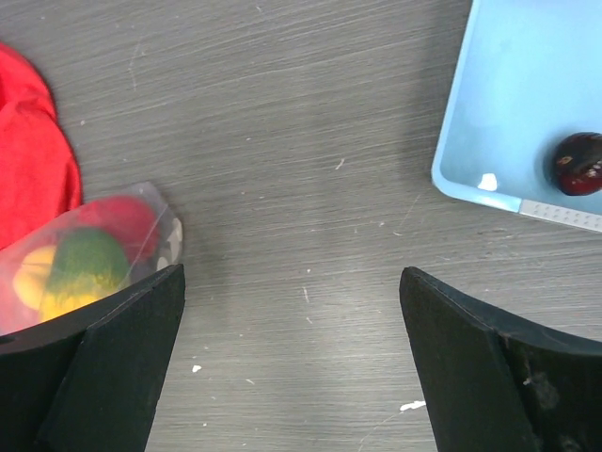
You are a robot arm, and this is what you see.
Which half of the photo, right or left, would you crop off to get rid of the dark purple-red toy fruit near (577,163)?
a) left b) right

b)

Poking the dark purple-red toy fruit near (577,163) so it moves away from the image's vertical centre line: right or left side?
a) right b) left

b)

